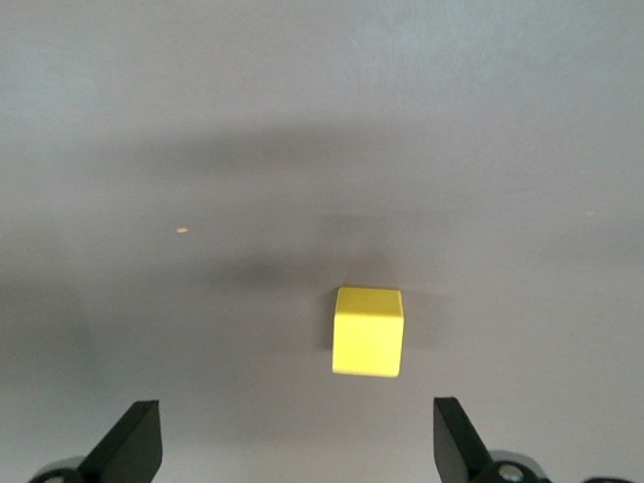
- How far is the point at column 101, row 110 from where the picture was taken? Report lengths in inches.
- 13.9 inches.
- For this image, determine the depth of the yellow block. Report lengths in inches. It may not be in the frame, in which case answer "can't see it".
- 12.9 inches.
